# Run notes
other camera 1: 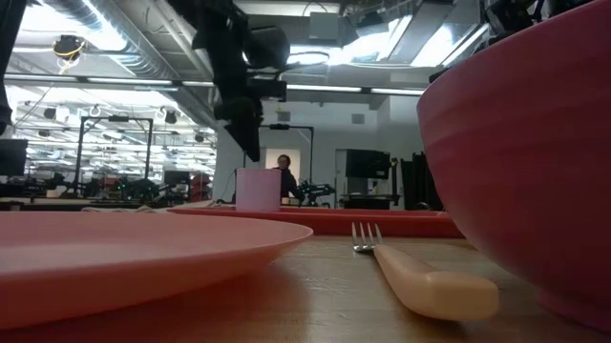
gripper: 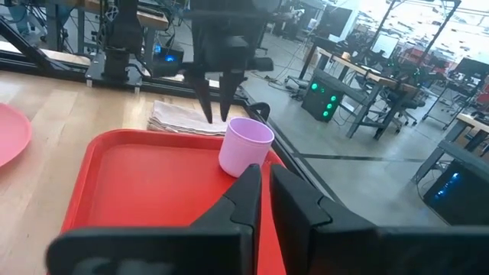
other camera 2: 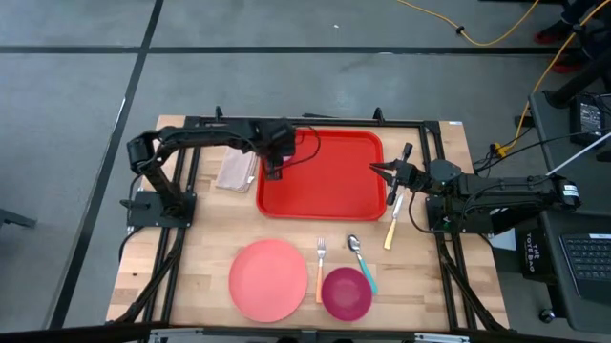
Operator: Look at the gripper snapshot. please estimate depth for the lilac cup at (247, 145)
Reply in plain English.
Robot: 41.7 cm, roughly.
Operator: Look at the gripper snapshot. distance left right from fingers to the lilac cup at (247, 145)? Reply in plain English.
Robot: Around 0.5 cm left.
